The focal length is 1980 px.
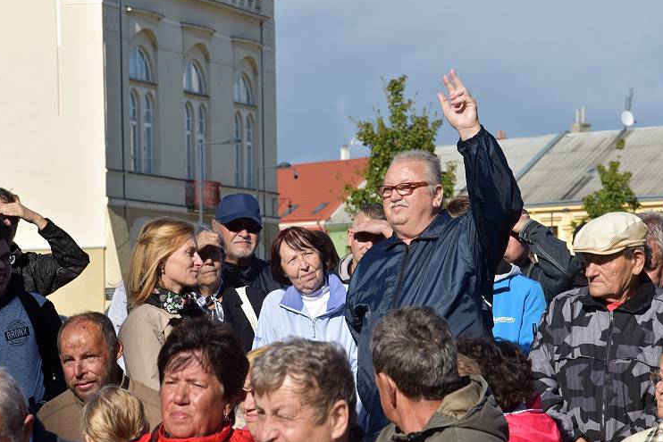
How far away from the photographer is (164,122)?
69.1 metres

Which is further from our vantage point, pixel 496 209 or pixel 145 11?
pixel 145 11

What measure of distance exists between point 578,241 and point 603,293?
1.02 feet

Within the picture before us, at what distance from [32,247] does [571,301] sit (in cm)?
5262

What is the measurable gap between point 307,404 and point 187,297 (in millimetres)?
4403

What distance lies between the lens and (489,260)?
31.7 feet

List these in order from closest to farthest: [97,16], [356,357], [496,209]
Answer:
1. [496,209]
2. [356,357]
3. [97,16]

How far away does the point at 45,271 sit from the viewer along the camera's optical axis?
12.3m

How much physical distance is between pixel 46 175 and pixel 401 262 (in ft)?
185

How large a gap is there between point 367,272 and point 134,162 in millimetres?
57762

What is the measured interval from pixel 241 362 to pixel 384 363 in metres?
1.00

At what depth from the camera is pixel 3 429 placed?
6.22 m

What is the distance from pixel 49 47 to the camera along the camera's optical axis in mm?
65125

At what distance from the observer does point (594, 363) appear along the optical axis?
390 inches

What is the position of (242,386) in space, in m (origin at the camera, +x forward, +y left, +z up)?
(8.03, 0.36, -0.67)

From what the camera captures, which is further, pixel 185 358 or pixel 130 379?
pixel 130 379

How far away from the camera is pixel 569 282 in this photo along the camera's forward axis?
12.3m

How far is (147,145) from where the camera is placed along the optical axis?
68.5 metres

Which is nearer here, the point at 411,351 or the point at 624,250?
the point at 411,351

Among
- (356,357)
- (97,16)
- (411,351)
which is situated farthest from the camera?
(97,16)

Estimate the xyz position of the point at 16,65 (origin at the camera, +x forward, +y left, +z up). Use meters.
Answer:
(65.12, 10.37, 5.12)

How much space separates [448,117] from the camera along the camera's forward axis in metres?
9.54

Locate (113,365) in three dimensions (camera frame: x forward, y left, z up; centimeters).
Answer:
(978, 108, -72)
